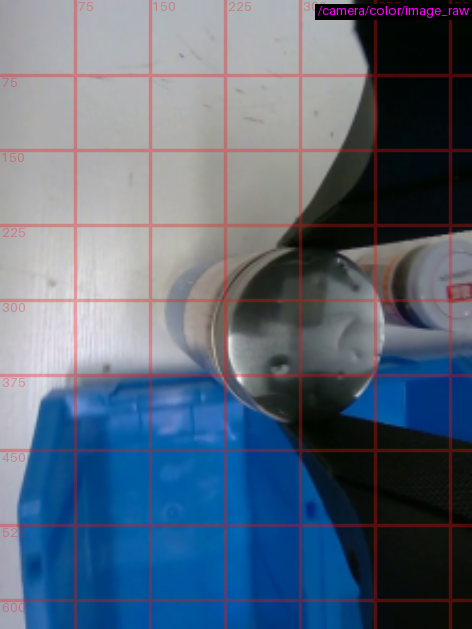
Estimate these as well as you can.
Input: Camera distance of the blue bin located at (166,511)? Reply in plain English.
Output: Its depth is about 0.304 m.
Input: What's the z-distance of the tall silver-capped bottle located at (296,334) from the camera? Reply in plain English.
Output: 0.123 m.
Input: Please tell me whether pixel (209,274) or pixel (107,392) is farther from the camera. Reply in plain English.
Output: Pixel (107,392) is the farther one.
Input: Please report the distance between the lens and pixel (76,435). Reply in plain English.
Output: Approximately 0.260 m.
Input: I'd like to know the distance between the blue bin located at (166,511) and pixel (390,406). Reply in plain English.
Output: That's roughly 0.215 m.
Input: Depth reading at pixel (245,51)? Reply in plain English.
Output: 0.308 m.
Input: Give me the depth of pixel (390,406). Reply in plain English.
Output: Somewhere near 0.352 m.
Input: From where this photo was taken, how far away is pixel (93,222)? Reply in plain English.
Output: I'd estimate 0.285 m.
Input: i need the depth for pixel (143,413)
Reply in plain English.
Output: Close to 0.296 m.
